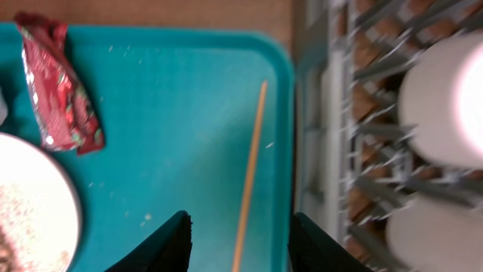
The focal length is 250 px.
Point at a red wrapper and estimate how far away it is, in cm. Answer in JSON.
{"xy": [71, 131], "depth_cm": 22.7}
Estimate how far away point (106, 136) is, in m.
0.262
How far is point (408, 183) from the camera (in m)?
0.237
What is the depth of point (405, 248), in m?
0.212
